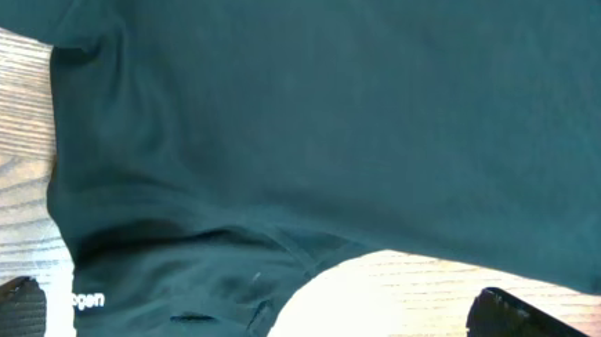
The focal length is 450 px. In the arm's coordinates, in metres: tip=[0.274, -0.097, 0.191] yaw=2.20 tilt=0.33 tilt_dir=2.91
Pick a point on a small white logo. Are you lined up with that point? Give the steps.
Small white logo: pixel (84, 300)
Spot straight below the gripper: (180, 127)
Error right in the image ≈ -0.061 m
Error up in the image ≈ -0.101 m
Image right, in the arm's axes = (cos(yaw), sin(yaw)) = (cos(2.20), sin(2.20)) = (-0.589, 0.808)
Image up, in the arm's axes = (-sin(yaw), cos(yaw)) = (-0.808, -0.589)
Move = error right * image right + error up * image up = -0.061 * (-0.589, 0.808) + (-0.101) * (-0.808, -0.589) = (0.118, 0.010) m
Target = tip + move = (0.274, -0.097) + (0.118, 0.010) = (0.392, -0.087) m
Distance to move = sqrt(0.118^2 + 0.010^2) = 0.118 m
Lined up (within 0.02 m)? 0.118 >= 0.02, so no
